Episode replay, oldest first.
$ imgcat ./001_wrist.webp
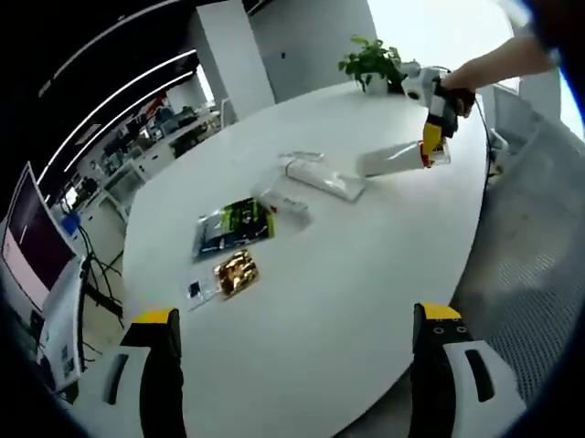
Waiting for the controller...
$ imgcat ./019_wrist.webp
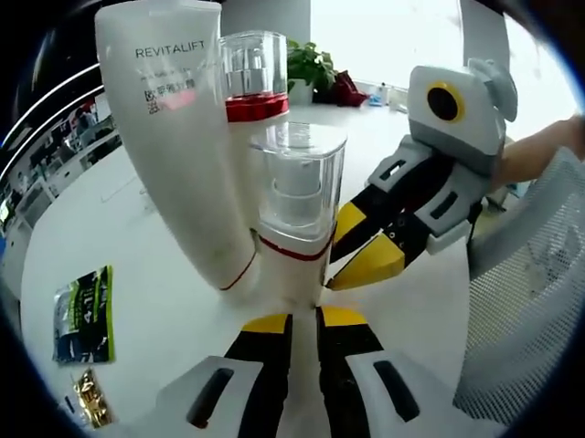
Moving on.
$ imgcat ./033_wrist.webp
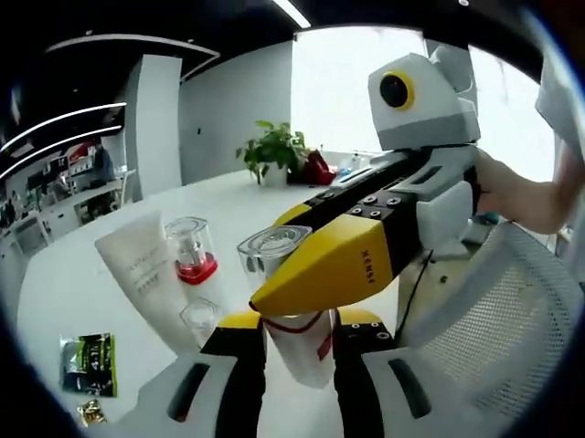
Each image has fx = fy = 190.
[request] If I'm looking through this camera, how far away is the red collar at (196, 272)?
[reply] 149 mm.
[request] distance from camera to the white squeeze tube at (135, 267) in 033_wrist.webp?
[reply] The depth is 97 mm.
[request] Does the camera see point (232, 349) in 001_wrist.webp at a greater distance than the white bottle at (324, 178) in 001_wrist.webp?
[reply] No
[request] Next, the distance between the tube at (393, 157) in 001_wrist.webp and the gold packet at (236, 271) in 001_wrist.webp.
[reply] The distance is about 297 mm.
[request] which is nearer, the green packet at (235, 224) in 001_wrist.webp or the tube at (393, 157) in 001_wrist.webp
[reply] The tube, I think.
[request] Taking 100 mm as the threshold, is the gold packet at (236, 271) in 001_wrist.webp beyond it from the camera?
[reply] Yes
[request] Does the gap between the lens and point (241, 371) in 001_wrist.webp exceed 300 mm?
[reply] No
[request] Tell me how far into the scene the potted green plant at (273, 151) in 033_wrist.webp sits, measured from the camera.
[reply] About 897 mm from the camera.
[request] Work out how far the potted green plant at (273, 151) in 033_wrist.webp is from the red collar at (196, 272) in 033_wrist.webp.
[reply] That's roughly 839 mm.
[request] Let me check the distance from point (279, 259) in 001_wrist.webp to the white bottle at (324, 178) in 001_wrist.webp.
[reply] That's roughly 170 mm.
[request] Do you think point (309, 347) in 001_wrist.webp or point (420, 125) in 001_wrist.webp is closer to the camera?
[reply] Point (309, 347) in 001_wrist.webp is the nearer one.
